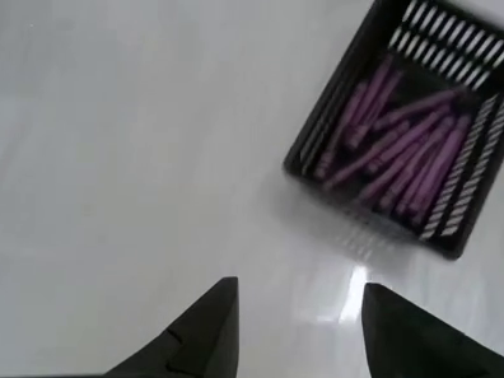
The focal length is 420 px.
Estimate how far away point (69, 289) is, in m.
0.27
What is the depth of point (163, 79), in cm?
30.4
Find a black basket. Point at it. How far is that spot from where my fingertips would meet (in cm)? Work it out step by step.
Where the fingertips would meet: at (301, 301), depth ~ 10.9 cm
Black basket: at (444, 42), depth ~ 28.3 cm
Forward = object depth - fingertip depth = 28.3 - 10.9 = 17.4 cm
Right of the fingertips ~ 11.6 cm
Down from the fingertips ~ -14.8 cm
Distance = sqrt(forward**2 + right**2 + down**2) = sqrt(17.4**2 + 11.6**2 + (-14.8)**2) = 25.6 cm
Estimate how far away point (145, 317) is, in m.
0.27
